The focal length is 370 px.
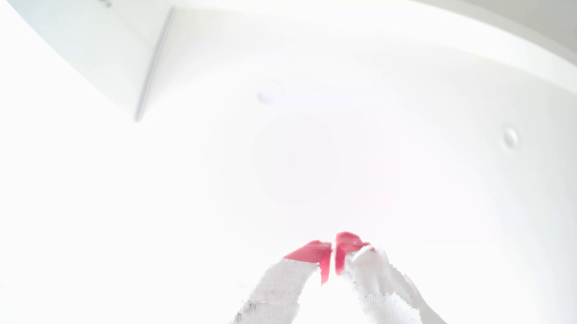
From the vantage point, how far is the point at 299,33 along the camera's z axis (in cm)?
41.3

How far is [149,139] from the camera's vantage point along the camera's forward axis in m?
0.39

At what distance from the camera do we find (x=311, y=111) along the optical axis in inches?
15.75

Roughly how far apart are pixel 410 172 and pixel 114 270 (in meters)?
0.36

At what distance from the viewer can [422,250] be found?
0.39m

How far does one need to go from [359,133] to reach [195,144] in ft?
0.59

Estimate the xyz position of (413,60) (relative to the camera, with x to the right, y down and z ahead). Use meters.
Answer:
(0.134, -0.133, 0.417)

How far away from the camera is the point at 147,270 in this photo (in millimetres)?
380

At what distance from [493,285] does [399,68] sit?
0.970 feet

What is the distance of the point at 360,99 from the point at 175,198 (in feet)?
0.76

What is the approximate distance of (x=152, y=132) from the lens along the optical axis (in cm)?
39.4

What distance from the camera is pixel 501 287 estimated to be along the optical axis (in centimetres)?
38.7

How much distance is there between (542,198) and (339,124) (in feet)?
0.98

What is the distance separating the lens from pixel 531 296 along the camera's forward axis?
0.39m

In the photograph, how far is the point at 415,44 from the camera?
422mm

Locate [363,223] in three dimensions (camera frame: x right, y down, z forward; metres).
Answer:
(0.065, 0.057, 0.391)

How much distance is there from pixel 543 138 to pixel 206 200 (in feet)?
1.46

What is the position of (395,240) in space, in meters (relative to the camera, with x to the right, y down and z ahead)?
(0.102, 0.078, 0.391)
